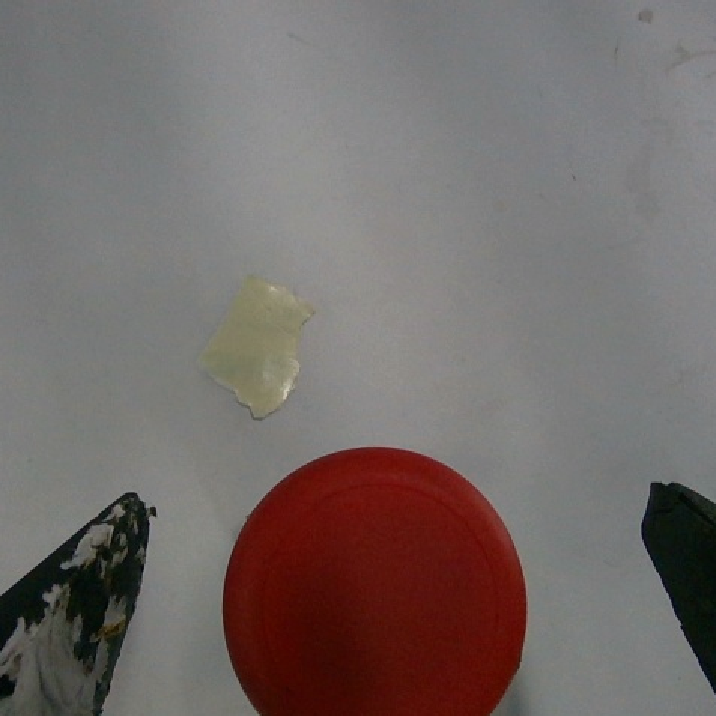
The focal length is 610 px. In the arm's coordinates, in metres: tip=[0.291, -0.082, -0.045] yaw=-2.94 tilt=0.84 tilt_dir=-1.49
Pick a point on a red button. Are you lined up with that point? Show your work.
Red button: at (375, 588)
Going straight down, the gripper lands at: (402, 517)
Gap right in the image ≈ -0.008 m
Gap up in the image ≈ -0.010 m
Image right, in the arm's axes = (cos(yaw), sin(yaw)) = (cos(-2.94), sin(-2.94)) = (-0.980, -0.200)
Image up, in the arm's axes = (-sin(yaw), cos(yaw)) = (0.200, -0.980)
Move = gap right × image right + gap up × image up = -0.008 × (-0.980, -0.200) + (-0.010) × (0.200, -0.980) = (0.006, 0.011) m
Target = tip + move = (0.291, -0.082) + (0.006, 0.011) = (0.297, -0.071) m
Distance to move = √(0.006² + 0.011²) = 0.013 m
Lined up (within 0.02 m)? 0.013 < 0.02, so yes
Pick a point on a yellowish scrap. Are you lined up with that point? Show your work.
Yellowish scrap: at (257, 346)
Going straight down, the gripper lands at: (402, 517)
Gap right in the image ≈ -0.026 m
Gap up in the image ≈ 0.045 m
Image right, in the arm's axes = (cos(yaw), sin(yaw)) = (cos(-2.94), sin(-2.94)) = (-0.980, -0.200)
Image up, in the arm's axes = (-sin(yaw), cos(yaw)) = (0.200, -0.980)
Move = gap right × image right + gap up × image up = -0.026 × (-0.980, -0.200) + 0.045 × (0.200, -0.980) = (0.034, -0.039) m
Target = tip + move = (0.291, -0.082) + (0.034, -0.039) = (0.325, -0.121) m
Distance to move = √(0.034² + (-0.039)²) = 0.052 m
Lined up (within 0.02 m)? 0.052 ≥ 0.02, so no
